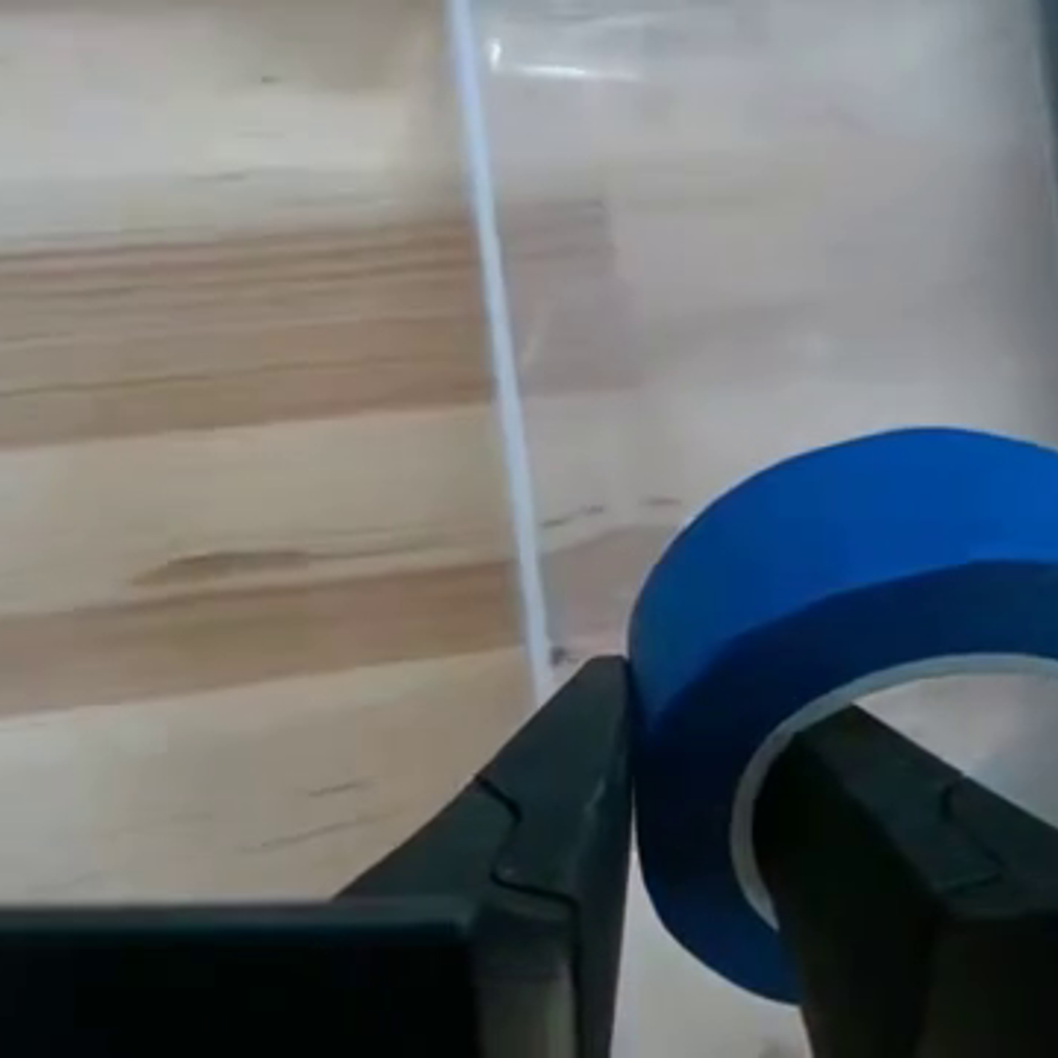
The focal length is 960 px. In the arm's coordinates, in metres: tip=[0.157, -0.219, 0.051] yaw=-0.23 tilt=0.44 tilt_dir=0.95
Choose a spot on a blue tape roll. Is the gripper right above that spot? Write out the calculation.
Blue tape roll: at (921, 545)
Spot straight below the gripper: (601, 646)
Error right in the picture ≈ 0.012 m
Error up in the picture ≈ 0.016 m
Picture right, in the arm's axes = (cos(yaw), sin(yaw)) = (cos(-0.23), sin(-0.23)) = (0.974, -0.228)
Picture up, in the arm's axes = (-sin(yaw), cos(yaw)) = (0.228, 0.974)
Move = error right * picture right + error up * picture up = 0.012 * (0.974, -0.228) + 0.016 * (0.228, 0.974) = (0.015, 0.013) m
Goal = tip + move = (0.157, -0.219) + (0.015, 0.013) = (0.172, -0.206) m
Length of the move = sqrt(0.015^2 + 0.013^2) = 0.01985 m
Lined up (within 0.02 m)? 0.01985 < 0.02, so yes
